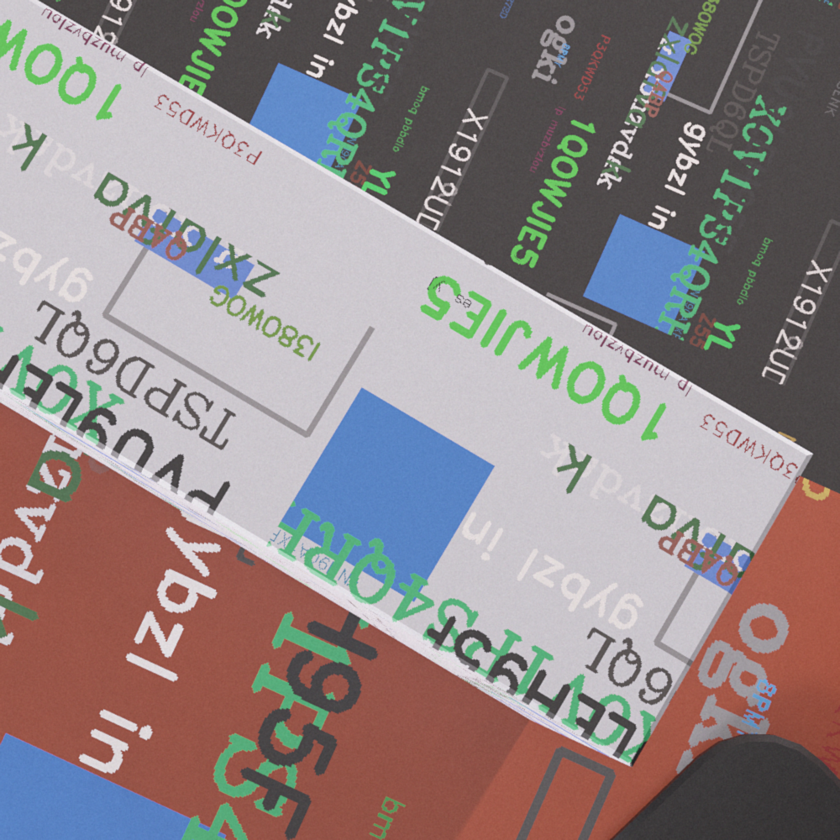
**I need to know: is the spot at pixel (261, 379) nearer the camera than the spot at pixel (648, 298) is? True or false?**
True.

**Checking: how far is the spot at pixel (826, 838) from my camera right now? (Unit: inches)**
24.1

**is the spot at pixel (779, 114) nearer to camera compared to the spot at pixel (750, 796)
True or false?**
False.

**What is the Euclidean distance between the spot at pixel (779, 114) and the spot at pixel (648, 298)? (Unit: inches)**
5.8

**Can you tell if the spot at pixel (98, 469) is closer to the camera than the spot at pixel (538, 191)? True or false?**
True.

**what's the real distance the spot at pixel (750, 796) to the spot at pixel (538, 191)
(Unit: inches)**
30.7

